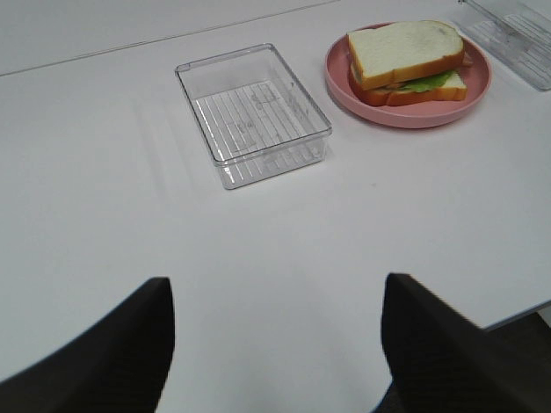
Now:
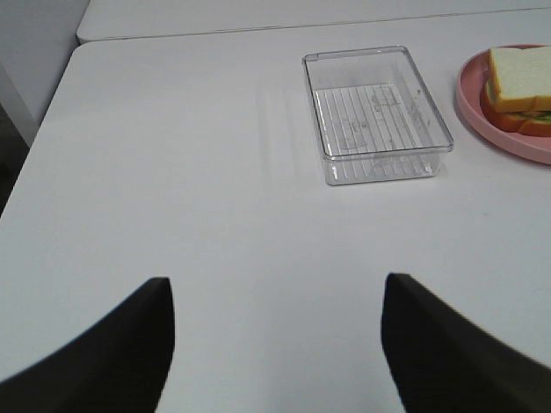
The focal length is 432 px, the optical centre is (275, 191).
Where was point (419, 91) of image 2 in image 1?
[293, 84]
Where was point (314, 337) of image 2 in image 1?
[240, 343]
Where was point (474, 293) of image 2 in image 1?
[376, 259]
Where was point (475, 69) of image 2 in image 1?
[339, 55]
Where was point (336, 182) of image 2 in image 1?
[233, 185]
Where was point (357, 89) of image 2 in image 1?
[236, 91]
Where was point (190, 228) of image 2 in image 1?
[90, 267]
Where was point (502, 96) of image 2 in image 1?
[365, 75]
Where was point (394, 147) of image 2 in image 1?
[281, 140]
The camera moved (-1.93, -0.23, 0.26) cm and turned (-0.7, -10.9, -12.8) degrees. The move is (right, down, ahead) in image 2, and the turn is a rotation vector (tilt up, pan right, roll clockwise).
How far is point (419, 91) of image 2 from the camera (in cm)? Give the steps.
Same point in image 1: (293, 84)
Lens distortion: small
Corrected for the turn = (293, 84) rotated by (0.7, 10.9, 12.8) degrees = (402, 91)
Parallax in x = 402 - 419 = -17 px
Pixels from centre = 402 - 275 = 127 px
Depth = (focal length * move right - pixels from centre * move ahead) / parallax = (432 * (-1.93) - 127 * 0.26) / (-17) = (-833.76 - 33.02) / (-17) = -866.78 / (-17) = 51.0 cm
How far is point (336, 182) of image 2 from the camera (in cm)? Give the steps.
Same point in image 1: (233, 185)
Lens distortion: small
Corrected for the turn = (233, 185) rotated by (0.7, 10.9, 12.8) degrees = (318, 180)
Parallax in x = 318 - 336 = -18 px
Pixels from centre = 318 - 275 = 43 px
Depth = (focal length * move right - pixels from centre * move ahead) / parallax = (432 * (-1.93) - 43 * 0.26) / (-18) = (-833.76 - 11.18) / (-18) = -844.94 / (-18) = 46.9 cm
